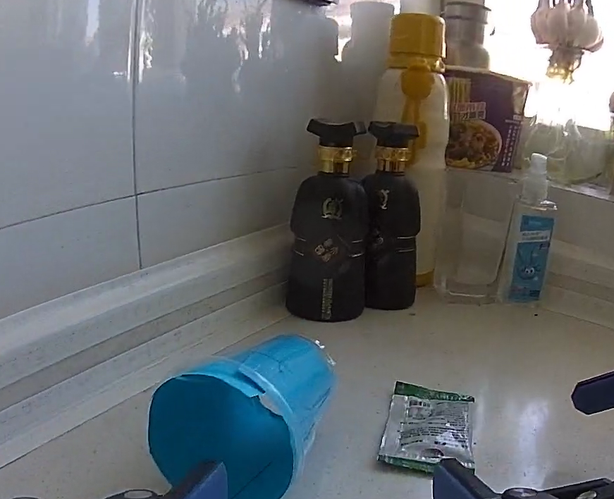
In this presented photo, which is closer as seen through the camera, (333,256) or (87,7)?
(87,7)

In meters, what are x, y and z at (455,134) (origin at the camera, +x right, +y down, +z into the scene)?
(0.149, -0.122, 0.501)

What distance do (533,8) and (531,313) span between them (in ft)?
1.090

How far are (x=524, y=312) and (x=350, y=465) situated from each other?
0.889 feet

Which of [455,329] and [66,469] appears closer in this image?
[66,469]

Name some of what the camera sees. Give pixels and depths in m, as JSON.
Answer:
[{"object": "small green-edged silver sachet", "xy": [427, 428], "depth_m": 0.257}, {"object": "blue plastic cup", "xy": [240, 424], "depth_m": 0.176}]

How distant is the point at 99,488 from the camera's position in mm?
205

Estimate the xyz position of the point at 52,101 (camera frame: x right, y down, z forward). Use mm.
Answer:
(-133, -83, 239)

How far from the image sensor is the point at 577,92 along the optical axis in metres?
0.469

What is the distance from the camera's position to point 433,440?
245mm

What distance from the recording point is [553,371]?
0.328 meters

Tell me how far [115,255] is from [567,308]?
0.389m

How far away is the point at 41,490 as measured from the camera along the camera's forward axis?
0.652ft

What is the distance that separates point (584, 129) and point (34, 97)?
48.8 cm

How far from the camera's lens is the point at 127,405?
0.904 ft

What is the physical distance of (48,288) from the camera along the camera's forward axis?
0.255 m

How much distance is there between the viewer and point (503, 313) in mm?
426

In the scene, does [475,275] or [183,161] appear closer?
[183,161]
